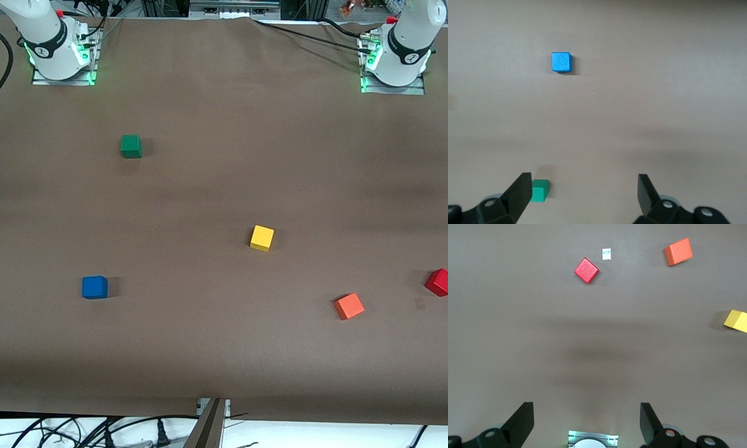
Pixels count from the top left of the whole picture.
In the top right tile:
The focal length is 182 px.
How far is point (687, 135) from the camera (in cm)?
57.4
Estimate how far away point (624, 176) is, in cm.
59.4
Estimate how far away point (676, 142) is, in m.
0.578
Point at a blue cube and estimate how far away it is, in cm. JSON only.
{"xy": [561, 62], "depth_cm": 49.1}
